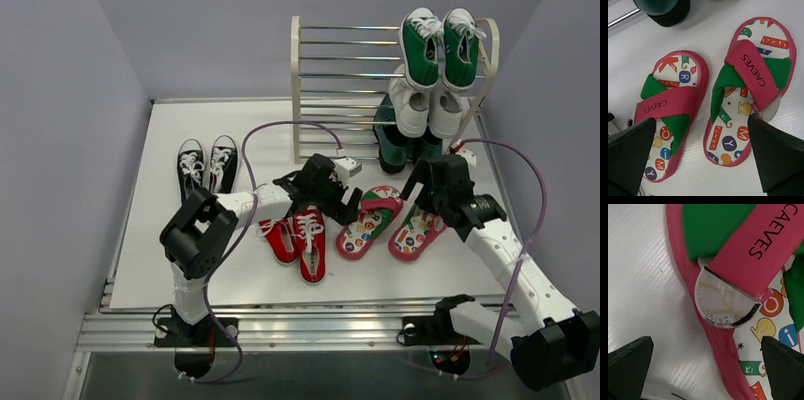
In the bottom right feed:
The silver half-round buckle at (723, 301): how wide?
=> 1.3 inches
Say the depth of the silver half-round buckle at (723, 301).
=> 5.5 inches
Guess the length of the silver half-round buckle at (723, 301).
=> 1.9 inches
